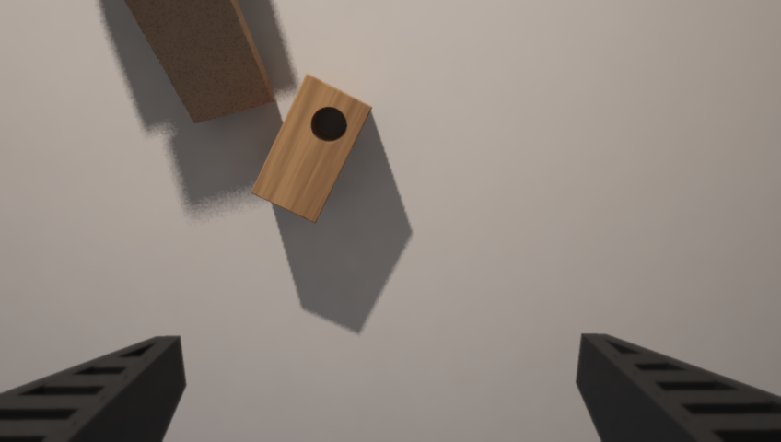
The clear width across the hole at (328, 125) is 1.8 centimetres.
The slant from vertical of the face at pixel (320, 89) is 90°.
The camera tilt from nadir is 14°.
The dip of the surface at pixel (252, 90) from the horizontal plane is 34°.
